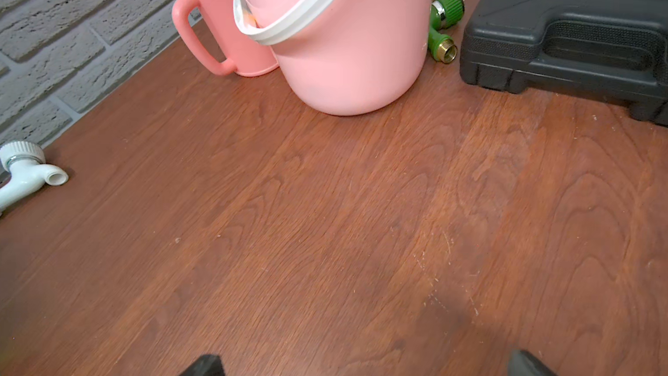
Q1. How far left/right must the TCP travel to sit in line with the green hose fitting located at 443,25 in cm? Reply in plain English.
A1. My estimate is 9.4 centimeters right.

Q2. Give the depth of the green hose fitting located at 443,25 relative to the camera. Answer in cm. Reply in plain English.
A2. Depth: 38.3 centimeters.

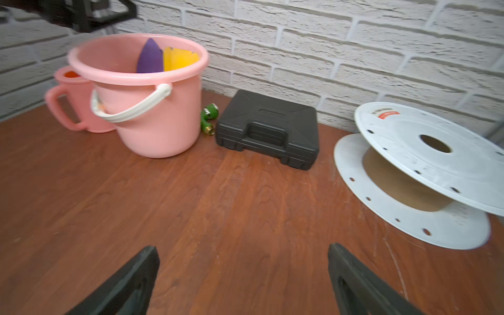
Q3. How far left/right must the TCP travel to sit in line with the small green fitting located at 208,117 in cm? Reply in plain English.
A3. My estimate is 10.3 centimeters left.

Q4. Give the depth of the small green fitting located at 208,117 relative to the camera. Answer in cm. Reply in plain English.
A4. Depth: 48.4 centimeters.

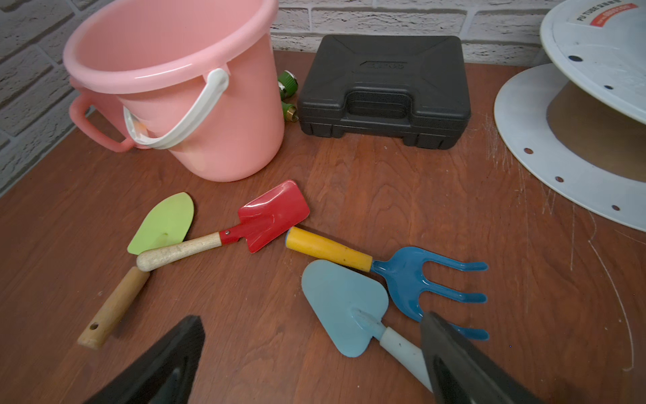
Q5. How far left/right must the TCP travel to sit in line with the pale blue trowel located at 344,304 in cm? Reply in plain English.
A5. My estimate is 3.2 centimeters right.

Q6. Give the depth of the blue rake located at 405,276 relative to the camera. Answer in cm. Reply in plain English.
A6. Depth: 24.6 centimeters.

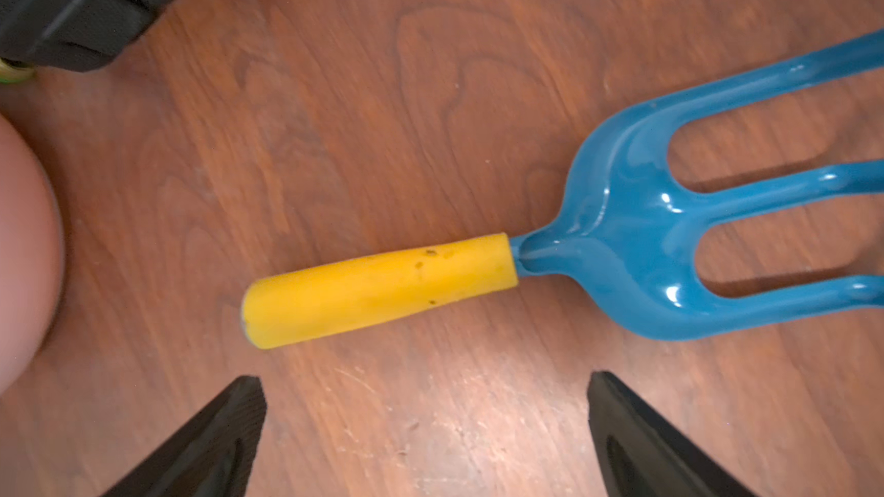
Q7. How far left/right must the TCP travel to sit in line with the yellow handle located at 377,290 in cm? Reply in plain English.
A7. My estimate is 1.9 centimeters left.

Q8. Give the depth of the yellow handle located at 377,290 relative to the camera. Answer in cm. Reply in plain English.
A8. Depth: 12.0 centimeters.

